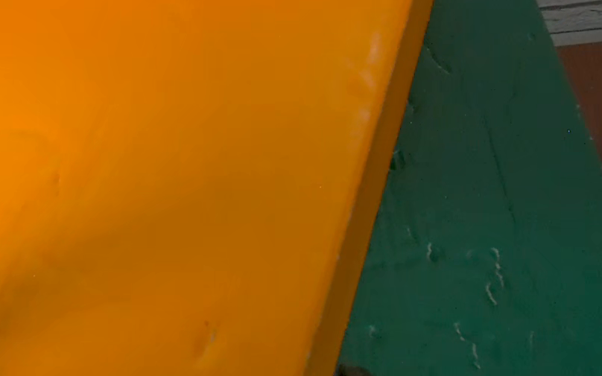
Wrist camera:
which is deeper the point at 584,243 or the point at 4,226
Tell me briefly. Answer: The point at 584,243 is further.
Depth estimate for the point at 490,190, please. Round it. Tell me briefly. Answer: 21 cm from the camera.
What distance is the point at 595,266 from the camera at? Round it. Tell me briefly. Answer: The camera is 20 cm from the point at 595,266.
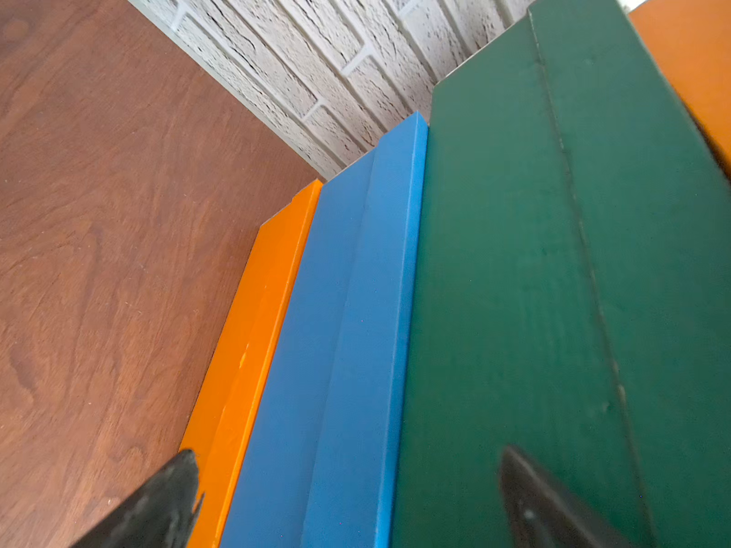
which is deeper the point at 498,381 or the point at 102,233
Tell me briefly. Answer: The point at 102,233 is further.
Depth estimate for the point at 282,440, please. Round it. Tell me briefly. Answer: 18 cm from the camera.
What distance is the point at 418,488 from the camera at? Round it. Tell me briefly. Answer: The camera is 12 cm from the point at 418,488.
